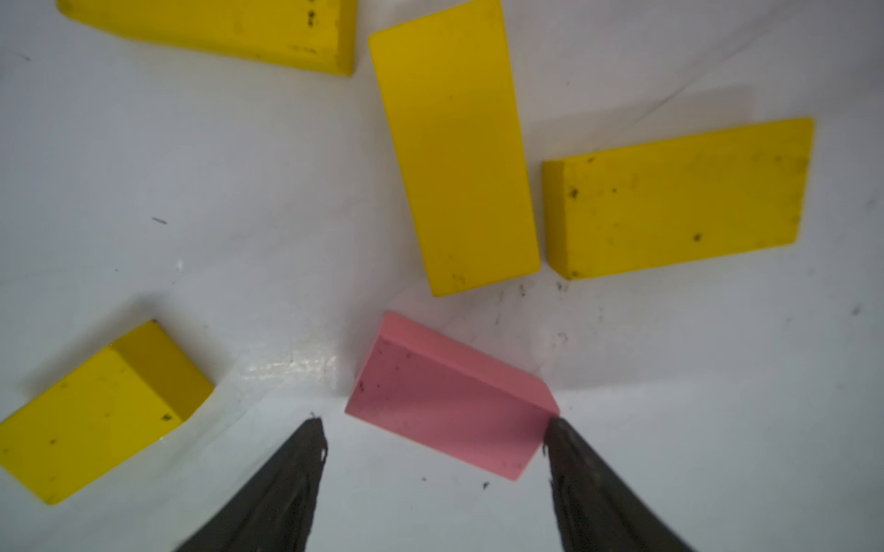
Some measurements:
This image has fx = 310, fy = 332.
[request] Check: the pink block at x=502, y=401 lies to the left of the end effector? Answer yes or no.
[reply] No
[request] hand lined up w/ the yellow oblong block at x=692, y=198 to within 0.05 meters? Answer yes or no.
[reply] No
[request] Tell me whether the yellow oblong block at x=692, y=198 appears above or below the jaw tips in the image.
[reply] Above
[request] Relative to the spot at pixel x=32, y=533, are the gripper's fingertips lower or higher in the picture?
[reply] Higher
